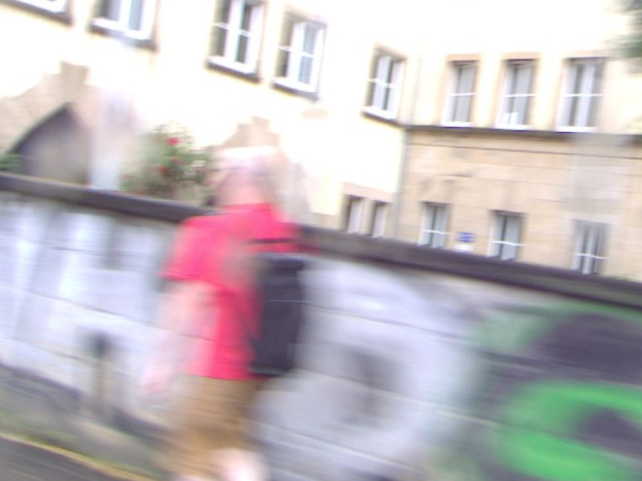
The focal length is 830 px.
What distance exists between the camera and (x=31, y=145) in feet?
72.2

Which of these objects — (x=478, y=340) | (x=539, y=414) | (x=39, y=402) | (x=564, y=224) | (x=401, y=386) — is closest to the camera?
(x=539, y=414)

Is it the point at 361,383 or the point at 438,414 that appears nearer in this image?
the point at 438,414

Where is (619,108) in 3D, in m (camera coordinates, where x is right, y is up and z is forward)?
(1.49, 0.65, 4.03)

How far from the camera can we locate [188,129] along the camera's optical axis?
20.5 meters

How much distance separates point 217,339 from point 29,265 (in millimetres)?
2862

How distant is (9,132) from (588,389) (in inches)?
658

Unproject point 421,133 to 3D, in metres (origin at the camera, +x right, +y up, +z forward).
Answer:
(2.90, 2.94, 23.91)

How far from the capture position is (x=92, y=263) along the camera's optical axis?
18.2 ft

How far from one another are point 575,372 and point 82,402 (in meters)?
3.26

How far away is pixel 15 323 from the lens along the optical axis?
19.7 feet

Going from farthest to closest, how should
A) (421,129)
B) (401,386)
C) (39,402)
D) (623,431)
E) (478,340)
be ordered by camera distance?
(421,129) → (39,402) → (401,386) → (478,340) → (623,431)

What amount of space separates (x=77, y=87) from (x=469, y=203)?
9.67 m

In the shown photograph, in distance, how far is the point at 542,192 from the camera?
20.5 metres

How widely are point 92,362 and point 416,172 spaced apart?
19.4 metres

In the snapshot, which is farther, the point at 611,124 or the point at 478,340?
the point at 611,124

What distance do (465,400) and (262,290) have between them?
1048 mm

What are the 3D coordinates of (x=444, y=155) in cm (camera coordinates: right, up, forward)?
(347, 232, 2338)

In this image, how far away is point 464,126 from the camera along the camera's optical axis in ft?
76.9

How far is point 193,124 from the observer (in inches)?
811

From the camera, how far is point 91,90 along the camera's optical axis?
62.9 feet

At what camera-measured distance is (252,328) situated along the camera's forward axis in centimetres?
347

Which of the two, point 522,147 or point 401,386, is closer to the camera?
point 401,386
